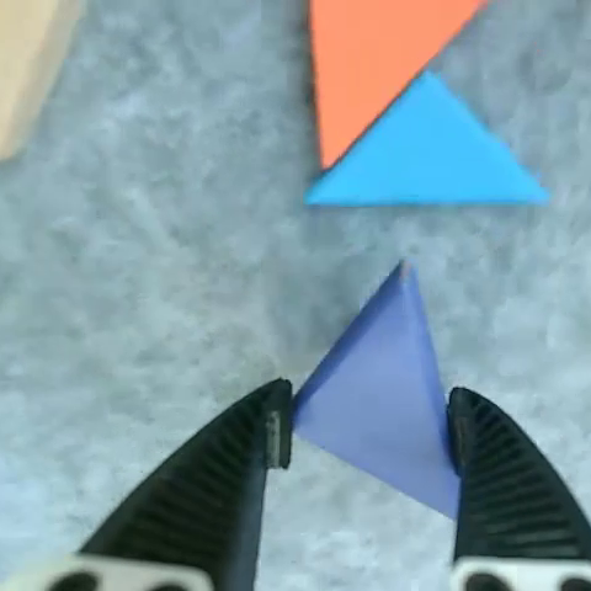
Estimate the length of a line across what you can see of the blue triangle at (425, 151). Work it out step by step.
Actual size ~ 2.4 cm
Edge pixels: (424, 73), (426, 203)
Apparent size = sqrt((426 - 424)**2 + (203 - 73)**2) = 130 px
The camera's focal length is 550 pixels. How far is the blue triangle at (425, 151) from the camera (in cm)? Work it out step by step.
Distance = focal length * actual size / apparent size = 550 * 2.4 / 130 = 10.2 cm
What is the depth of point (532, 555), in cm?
7.8
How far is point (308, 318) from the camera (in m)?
0.14
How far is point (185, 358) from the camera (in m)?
0.14
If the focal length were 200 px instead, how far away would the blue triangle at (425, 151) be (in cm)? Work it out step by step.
Distance = focal length * actual size / apparent size = 200 * 2.4 / 130 = 3.7 cm
